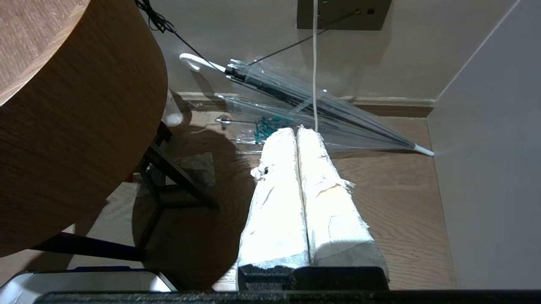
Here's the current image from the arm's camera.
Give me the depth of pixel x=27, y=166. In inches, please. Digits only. 8.7
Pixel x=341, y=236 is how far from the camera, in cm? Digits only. 7.2
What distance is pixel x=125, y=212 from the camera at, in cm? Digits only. 75.9
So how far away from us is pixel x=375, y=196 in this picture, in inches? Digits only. 29.5
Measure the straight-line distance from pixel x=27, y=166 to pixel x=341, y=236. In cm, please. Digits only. 26.4
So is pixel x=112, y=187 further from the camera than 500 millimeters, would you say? No.
